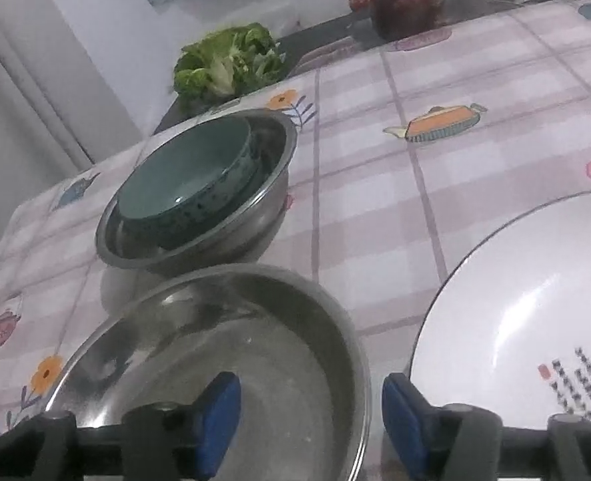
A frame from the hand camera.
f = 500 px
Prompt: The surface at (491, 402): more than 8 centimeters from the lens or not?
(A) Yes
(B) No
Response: A

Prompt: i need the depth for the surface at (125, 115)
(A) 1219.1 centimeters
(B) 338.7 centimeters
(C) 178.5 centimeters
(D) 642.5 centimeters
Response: C

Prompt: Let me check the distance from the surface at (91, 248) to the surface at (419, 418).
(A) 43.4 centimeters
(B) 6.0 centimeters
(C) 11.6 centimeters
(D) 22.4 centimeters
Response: A

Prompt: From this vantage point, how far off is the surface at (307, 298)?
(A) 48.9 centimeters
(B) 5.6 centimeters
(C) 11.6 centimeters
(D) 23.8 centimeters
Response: D

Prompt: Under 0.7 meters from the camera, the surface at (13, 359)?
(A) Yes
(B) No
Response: A

